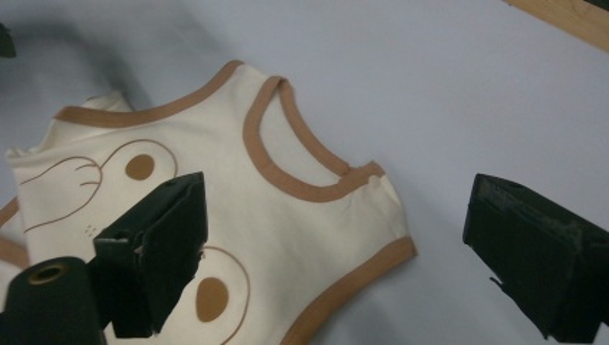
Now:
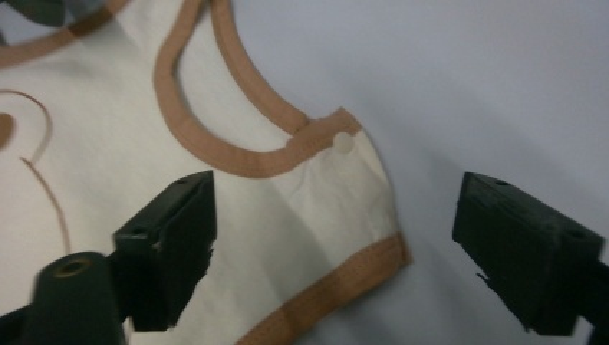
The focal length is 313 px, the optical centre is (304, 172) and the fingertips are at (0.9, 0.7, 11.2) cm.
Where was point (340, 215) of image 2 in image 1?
[375, 224]
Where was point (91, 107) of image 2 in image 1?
[203, 153]
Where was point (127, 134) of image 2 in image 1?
[228, 171]
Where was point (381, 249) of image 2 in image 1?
[400, 243]
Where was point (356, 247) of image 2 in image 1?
[386, 242]
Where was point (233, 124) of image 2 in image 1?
[300, 168]
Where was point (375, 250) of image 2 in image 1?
[397, 244]
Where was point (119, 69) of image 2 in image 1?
[219, 129]
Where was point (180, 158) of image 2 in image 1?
[266, 188]
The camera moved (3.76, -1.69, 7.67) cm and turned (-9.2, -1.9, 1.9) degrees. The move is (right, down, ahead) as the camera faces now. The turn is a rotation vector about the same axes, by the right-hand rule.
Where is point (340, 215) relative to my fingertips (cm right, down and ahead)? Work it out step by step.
Match in image 1: (375, 224)
Lens distortion: small
Without the rotation = (375, 224) rotated by (9.2, 1.9, -1.9) degrees = (386, 171)
Shift in x = 386 - 340 = 46 px
Pixels from centre = 386 - 304 = 82 px
Depth = (focal length · move right - pixels from centre · move ahead) / shift = (313 · 3.76 - 82 · 7.67) / 46 = (1176.88 - 628.94) / 46 = 547.94 / 46 = 11.9 cm
Right of the camera = (x - centre x) · depth / focal length = (340 - 304) · 11.9 / 313 = 1.4 cm
Down from the camera = (y - centre y) · depth / focal length = (215 - 172) · 11.9 / 313 = 1.6 cm
Offset = (right, down, depth) - fingertips = (1.4, 1.6, 11.9) - (0.9, 0.7, 11.2) = (0.5, 0.9, 0.7) cm
Between the fingers? maybe
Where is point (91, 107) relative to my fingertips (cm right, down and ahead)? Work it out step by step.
Match in image 1: (203, 153)
Lens distortion: small
Without the rotation = (203, 153) rotated by (9.2, 1.9, -1.9) degrees = (211, 105)
Shift in x = 211 - 91 = 120 px
Pixels from centre = 211 - 304 = -93 px
Depth = (focal length · move right - pixels from centre · move ahead) / shift = (313 · 3.76 - (-93) · 7.67) / 120 = (1176.88 - (-713.31)) / 120 = 1890.19 / 120 = 15.8 cm
Right of the camera = (x - centre x) · depth / focal length = (91 - 304) · 15.8 / 313 = -10.8 cm
Down from the camera = (y - centre y) · depth / focal length = (107 - 172) · 15.8 / 313 = -3.3 cm
Offset = (right, down, depth) - fingertips = (-10.8, -3.3, 15.8) - (0.9, 0.7, 11.2) = (-11.7, -4.0, 4.6) cm
Between the fingers? no
